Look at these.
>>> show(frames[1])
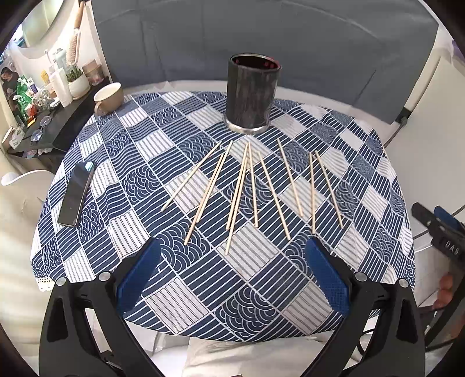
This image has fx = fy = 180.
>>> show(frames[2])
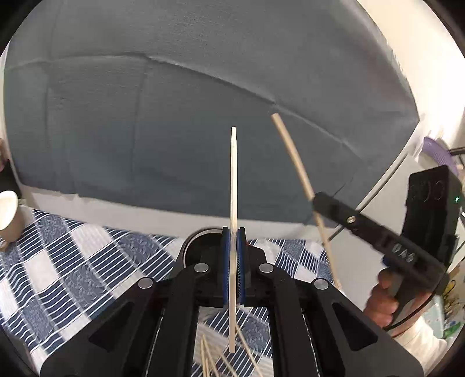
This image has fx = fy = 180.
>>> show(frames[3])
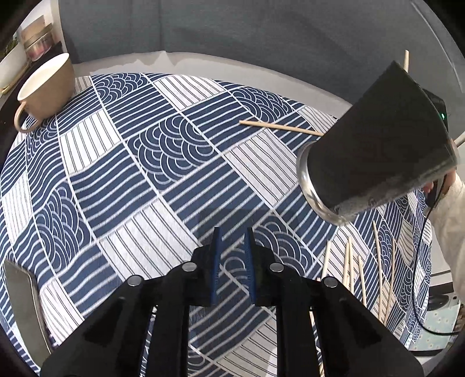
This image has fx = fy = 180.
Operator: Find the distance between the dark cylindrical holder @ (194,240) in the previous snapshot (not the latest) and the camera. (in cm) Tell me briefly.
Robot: Close to 21.3 centimetres.
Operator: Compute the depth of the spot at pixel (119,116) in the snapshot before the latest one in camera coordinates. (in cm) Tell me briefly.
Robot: 22.3 centimetres, roughly.
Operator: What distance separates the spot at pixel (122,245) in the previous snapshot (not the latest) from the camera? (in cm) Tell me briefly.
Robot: Looks like 29.6 centimetres.
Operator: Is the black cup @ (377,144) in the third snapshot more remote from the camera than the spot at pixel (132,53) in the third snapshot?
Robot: No.
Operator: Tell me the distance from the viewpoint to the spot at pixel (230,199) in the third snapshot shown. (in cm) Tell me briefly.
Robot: It's 16.5 centimetres away.
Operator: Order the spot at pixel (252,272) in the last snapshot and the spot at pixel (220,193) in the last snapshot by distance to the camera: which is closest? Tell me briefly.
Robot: The spot at pixel (252,272) in the last snapshot, it seems.
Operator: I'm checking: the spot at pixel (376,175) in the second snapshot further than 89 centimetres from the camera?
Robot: No.
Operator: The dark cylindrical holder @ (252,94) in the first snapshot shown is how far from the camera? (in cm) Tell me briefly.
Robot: Roughly 31.4 centimetres from the viewpoint.
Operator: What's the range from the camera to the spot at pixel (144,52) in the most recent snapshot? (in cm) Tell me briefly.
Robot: 22.1 centimetres.
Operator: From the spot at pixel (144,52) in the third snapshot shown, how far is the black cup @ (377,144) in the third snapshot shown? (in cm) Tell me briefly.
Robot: ~36.2 centimetres
